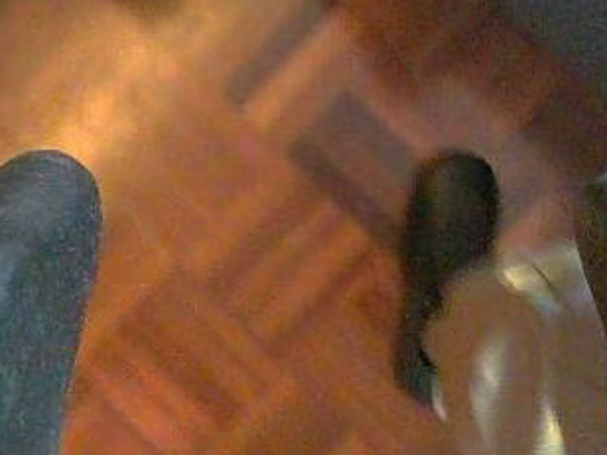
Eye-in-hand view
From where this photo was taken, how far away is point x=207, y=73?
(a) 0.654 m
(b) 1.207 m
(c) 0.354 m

(a)

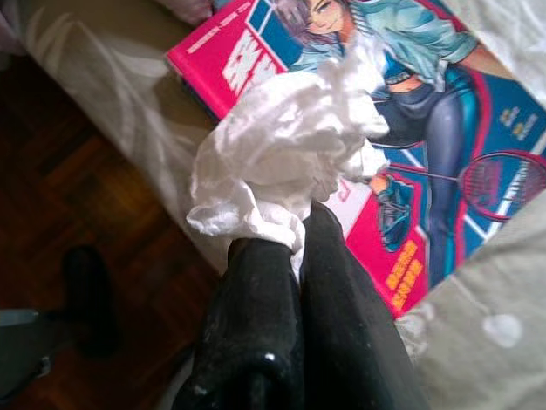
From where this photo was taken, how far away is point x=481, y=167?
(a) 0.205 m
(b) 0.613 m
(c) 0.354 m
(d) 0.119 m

(a)

